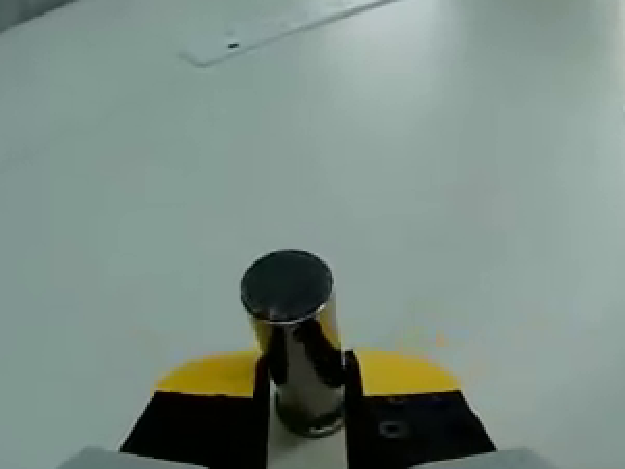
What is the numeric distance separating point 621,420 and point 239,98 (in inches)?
10.99

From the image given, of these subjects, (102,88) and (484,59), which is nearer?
(484,59)

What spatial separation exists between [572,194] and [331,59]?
0.681 feet

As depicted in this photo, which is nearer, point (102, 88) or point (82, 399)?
point (82, 399)

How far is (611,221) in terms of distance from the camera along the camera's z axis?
0.557ft

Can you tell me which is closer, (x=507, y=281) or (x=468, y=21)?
(x=507, y=281)

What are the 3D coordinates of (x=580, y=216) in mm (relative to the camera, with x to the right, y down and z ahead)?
(123, -3, 175)

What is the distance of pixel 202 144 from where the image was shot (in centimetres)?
24.8

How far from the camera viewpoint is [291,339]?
0.302 feet

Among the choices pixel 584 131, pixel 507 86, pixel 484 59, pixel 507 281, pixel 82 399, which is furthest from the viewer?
pixel 484 59

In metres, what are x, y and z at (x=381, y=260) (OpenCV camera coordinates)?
(0.027, 0.011, 0.174)

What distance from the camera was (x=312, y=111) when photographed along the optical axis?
26.2 centimetres

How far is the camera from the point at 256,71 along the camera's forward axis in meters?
0.31

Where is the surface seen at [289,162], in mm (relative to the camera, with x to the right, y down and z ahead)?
(-12, -37, 226)

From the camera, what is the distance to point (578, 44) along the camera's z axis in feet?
1.00

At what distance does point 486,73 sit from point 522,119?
6.3 centimetres

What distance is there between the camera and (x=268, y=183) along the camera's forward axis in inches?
8.49

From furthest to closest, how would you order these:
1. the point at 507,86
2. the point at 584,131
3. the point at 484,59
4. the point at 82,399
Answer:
1. the point at 484,59
2. the point at 507,86
3. the point at 584,131
4. the point at 82,399

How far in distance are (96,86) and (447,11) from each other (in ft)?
1.12

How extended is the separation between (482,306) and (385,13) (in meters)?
0.33

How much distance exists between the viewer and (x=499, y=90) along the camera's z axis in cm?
25.9

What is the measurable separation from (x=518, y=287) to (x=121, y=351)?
5.99 inches

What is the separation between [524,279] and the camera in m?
0.16
